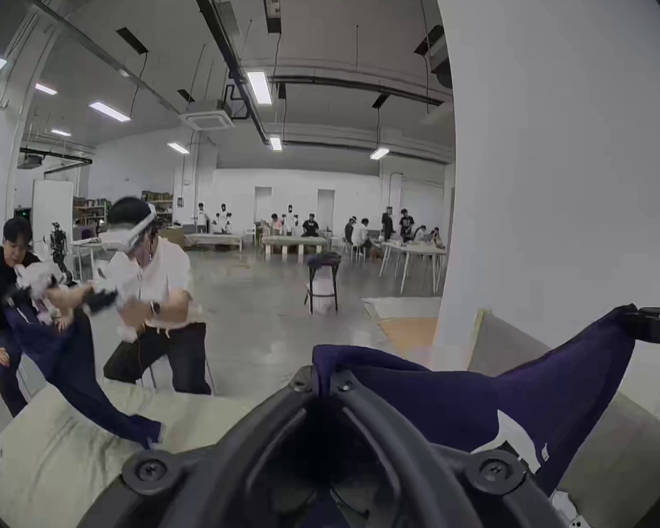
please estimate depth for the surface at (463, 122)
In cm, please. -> 113.5 cm.
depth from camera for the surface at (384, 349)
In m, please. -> 2.241 m.
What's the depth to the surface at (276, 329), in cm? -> 257.1 cm.
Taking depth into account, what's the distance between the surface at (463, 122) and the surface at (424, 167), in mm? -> 7664 mm.
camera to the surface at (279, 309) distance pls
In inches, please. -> 123.6 in.
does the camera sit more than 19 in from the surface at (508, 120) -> Yes.
